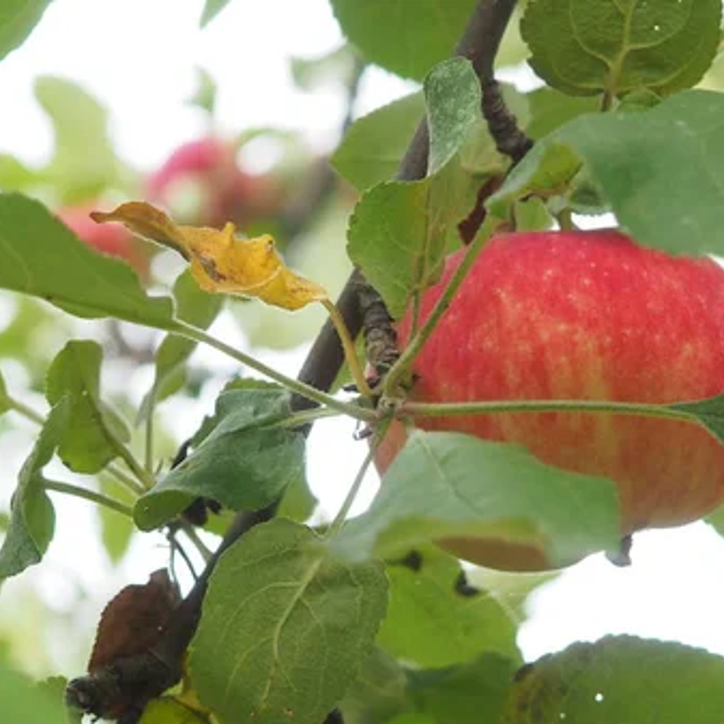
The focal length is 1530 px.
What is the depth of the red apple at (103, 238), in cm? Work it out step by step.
Edges: (59, 210), (148, 264)
Real span ~ 16.3 cm
Span in pixels = sqrt((148 - 59)**2 + (264 - 210)**2) = 104 px
Distance from the camera = focal length * real span / span in pixels = 1530 * 16.3 / 104 = 239.8 cm
